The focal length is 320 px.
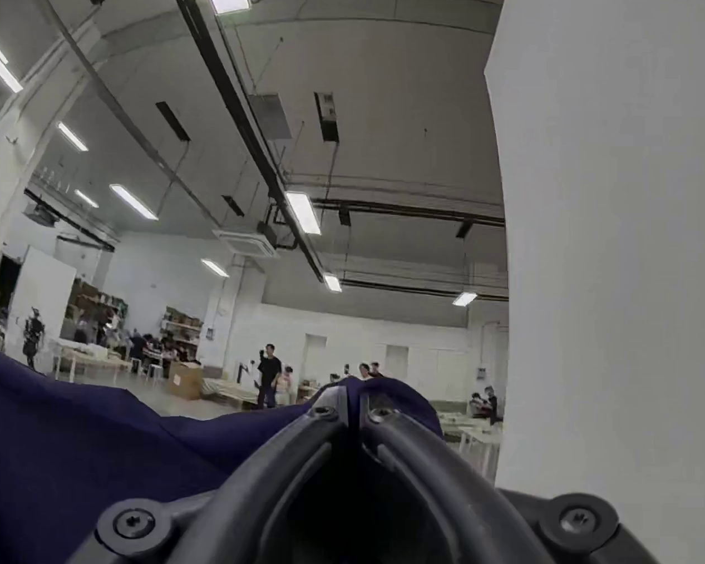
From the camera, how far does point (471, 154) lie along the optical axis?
5.234 metres

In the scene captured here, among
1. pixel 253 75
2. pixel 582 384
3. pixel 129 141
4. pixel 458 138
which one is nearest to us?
pixel 582 384

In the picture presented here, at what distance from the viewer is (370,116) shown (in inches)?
188.12

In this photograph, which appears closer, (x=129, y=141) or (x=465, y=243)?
(x=129, y=141)

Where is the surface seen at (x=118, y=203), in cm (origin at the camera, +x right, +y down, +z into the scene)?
(-814.3, -254.2, 881.5)

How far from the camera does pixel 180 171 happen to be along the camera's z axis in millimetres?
6934

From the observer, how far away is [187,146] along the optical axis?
19.498ft

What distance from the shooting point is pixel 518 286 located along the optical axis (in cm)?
102.6

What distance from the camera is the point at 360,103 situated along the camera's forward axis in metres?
4.524

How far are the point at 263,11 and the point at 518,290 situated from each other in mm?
3915

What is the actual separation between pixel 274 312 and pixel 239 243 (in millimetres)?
3949

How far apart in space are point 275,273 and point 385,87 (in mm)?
6650

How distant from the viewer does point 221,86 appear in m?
2.421

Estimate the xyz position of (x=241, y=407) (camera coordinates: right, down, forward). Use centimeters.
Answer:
(-276.3, 318.3, 725.7)

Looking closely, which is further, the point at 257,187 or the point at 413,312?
the point at 413,312

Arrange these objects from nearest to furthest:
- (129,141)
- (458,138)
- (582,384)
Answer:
(582,384) → (458,138) → (129,141)

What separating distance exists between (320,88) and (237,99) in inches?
83.84

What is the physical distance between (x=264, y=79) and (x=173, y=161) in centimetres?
385.1

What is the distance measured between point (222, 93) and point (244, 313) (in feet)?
24.427

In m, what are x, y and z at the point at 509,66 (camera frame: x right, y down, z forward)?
(0.716, -0.962, 1.090)

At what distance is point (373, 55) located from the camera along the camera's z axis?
359.4 centimetres

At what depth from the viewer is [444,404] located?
8.236 m

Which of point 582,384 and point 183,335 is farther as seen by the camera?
point 183,335
